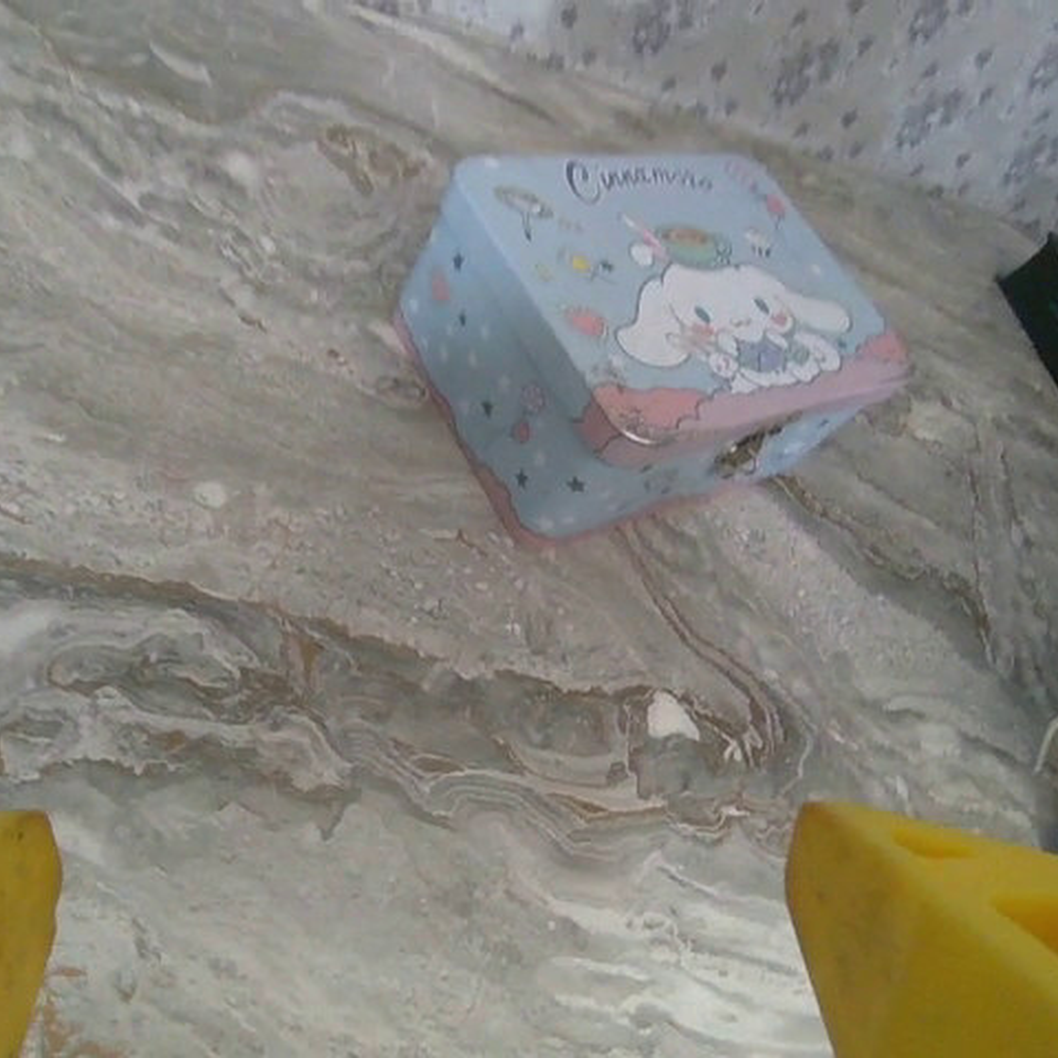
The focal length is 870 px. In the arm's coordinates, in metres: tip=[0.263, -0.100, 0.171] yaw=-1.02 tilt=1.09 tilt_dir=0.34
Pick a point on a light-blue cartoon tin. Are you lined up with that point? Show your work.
Light-blue cartoon tin: pixel (640, 342)
Spot straight below the gripper: (189, 1005)
Offset right in the picture ≈ 0.109 m
Offset up in the picture ≈ 0.195 m
Picture right, in the arm's axes = (cos(yaw), sin(yaw)) = (cos(-1.02), sin(-1.02)) = (0.523, -0.852)
Picture up, in the arm's axes = (-sin(yaw), cos(yaw)) = (0.852, 0.523)
Move = offset right * picture right + offset up * picture up = 0.109 * (0.523, -0.852) + 0.195 * (0.852, 0.523) = (0.223, 0.009) m
Goal = tip + move = (0.263, -0.100) + (0.223, 0.009) = (0.486, -0.091) m
Length of the move = sqrt(0.223^2 + 0.009^2) = 0.223 m
Lined up (within 0.02 m)? 0.223 >= 0.02, so no
